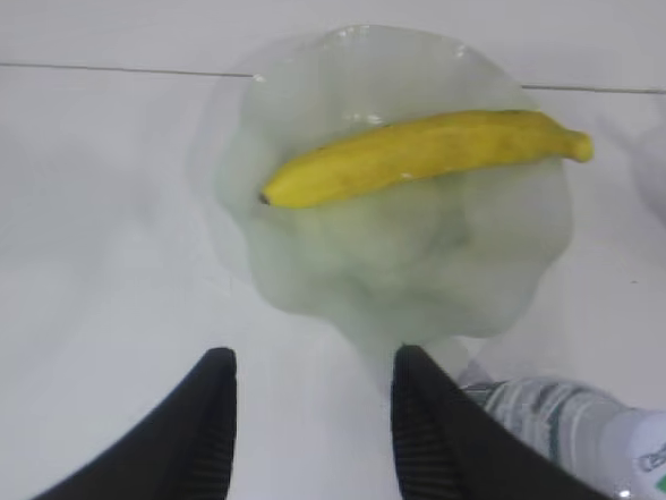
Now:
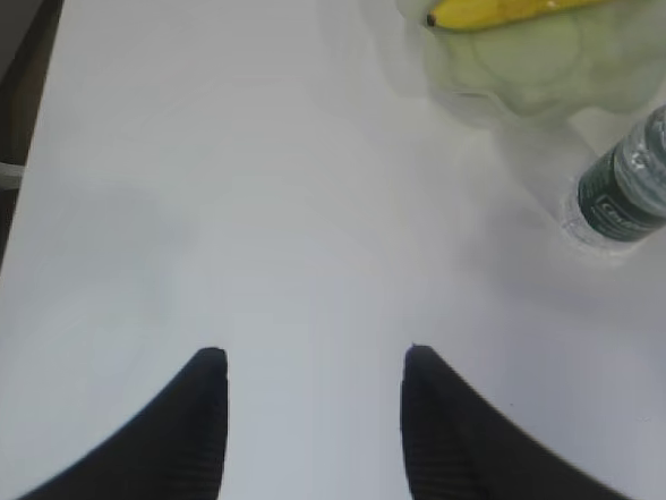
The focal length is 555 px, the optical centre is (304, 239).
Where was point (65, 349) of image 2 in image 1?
out of view
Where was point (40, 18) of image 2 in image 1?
out of view
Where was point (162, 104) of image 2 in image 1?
out of view
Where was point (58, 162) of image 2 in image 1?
out of view
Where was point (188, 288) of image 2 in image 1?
out of view
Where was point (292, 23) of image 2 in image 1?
[91, 185]
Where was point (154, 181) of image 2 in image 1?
out of view
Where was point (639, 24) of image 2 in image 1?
[508, 190]
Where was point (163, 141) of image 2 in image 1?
out of view
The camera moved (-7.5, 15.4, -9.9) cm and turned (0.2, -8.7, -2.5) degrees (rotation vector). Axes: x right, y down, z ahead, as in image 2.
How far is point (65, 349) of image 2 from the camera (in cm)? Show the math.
Same point in image 1: out of view, so can't triangulate
Estimated depth ≈ 43.2 cm
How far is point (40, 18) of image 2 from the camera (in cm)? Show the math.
Same point in image 1: out of view, so can't triangulate
Estimated depth ≈ 145.3 cm
